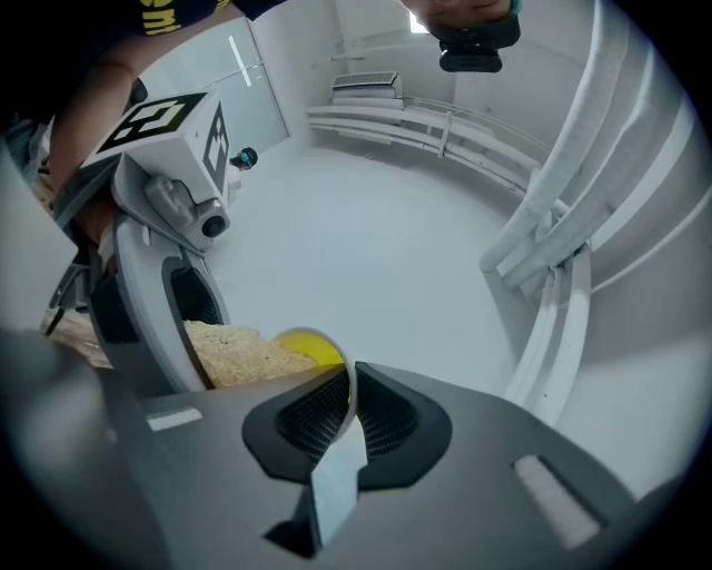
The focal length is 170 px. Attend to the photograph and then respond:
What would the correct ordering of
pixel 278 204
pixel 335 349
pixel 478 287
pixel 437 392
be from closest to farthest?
pixel 437 392 < pixel 335 349 < pixel 478 287 < pixel 278 204

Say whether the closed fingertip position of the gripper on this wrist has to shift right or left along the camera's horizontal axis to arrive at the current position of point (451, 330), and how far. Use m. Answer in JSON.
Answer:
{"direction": "right", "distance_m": 0.560}

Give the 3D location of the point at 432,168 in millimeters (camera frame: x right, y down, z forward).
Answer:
(854, -1232, 1532)

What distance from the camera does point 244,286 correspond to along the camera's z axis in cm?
113.9

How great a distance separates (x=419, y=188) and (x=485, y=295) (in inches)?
43.10

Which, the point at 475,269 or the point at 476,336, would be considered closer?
the point at 476,336

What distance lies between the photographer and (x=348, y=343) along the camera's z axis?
908 mm

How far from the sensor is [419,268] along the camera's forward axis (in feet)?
3.439

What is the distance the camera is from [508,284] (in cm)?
87.1

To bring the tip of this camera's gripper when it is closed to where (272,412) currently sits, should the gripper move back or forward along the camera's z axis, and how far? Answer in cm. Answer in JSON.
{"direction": "back", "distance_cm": 5.6}

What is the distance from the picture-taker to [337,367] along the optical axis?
0.102 m

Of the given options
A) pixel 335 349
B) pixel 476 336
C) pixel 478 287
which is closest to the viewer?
pixel 335 349

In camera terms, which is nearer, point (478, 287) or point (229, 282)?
point (478, 287)

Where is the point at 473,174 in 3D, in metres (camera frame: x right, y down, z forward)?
(1.337, -1.201, 1.451)

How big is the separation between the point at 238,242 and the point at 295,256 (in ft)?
2.230

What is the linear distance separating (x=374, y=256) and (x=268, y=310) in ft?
2.627

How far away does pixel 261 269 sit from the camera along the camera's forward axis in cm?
118.5

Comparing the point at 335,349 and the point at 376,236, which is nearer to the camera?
the point at 335,349

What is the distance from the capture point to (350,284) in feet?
3.478

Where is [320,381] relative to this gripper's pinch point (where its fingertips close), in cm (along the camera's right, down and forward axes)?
(-1.1, 0.3, -2.2)

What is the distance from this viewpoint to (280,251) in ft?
4.065

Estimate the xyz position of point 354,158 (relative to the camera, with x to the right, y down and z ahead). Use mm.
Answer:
(4, -1473, 1748)

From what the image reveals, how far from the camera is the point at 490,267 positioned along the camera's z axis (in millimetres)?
936

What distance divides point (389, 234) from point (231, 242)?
4.742 ft

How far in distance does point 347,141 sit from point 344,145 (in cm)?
13.0

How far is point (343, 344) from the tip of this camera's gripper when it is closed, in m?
0.859

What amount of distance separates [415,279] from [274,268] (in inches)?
39.26
